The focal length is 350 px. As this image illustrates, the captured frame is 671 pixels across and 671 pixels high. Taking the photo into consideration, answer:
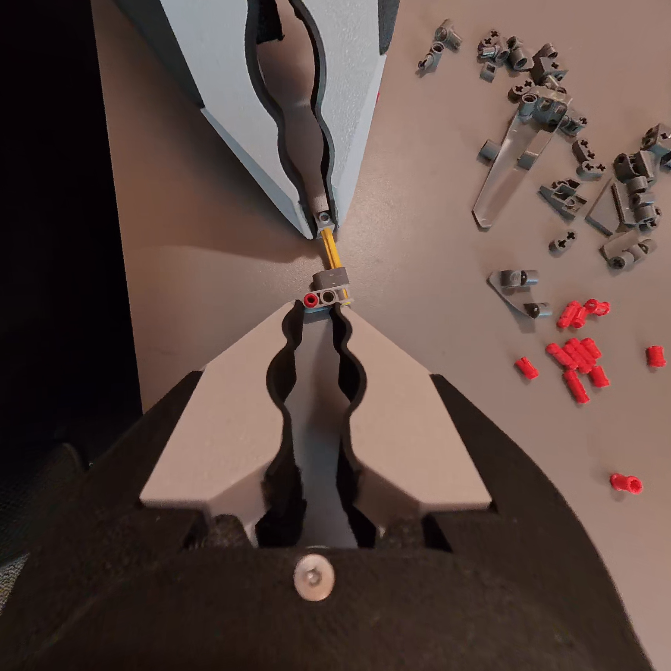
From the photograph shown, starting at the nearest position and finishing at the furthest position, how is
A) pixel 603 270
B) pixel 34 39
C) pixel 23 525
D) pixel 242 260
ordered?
1. pixel 242 260
2. pixel 603 270
3. pixel 23 525
4. pixel 34 39

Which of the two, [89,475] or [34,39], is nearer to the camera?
[89,475]

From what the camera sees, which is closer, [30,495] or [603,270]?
[603,270]

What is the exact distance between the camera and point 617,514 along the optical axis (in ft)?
0.527

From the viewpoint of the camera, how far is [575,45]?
222mm

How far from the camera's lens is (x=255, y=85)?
11.6 cm

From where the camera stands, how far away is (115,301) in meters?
0.254

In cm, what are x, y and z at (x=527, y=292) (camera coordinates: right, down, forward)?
(9.4, -2.1, 17.7)

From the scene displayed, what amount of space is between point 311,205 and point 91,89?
0.208 meters

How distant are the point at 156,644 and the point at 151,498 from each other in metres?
0.024

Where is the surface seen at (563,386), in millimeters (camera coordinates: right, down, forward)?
(108, 24, 170)

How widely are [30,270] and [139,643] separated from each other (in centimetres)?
22.8

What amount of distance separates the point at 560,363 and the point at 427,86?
6.43 inches

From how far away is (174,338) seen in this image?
0.143 m

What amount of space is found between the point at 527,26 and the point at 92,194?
295mm

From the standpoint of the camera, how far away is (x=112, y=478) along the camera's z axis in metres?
0.065

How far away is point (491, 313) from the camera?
0.172m

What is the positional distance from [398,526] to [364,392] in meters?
0.035

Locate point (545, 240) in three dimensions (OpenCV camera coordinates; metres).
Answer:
(0.109, -0.049, 0.187)

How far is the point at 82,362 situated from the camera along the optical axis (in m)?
0.256

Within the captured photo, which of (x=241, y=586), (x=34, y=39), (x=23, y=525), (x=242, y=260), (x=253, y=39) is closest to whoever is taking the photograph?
(x=241, y=586)

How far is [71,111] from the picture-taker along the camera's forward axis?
0.742 feet
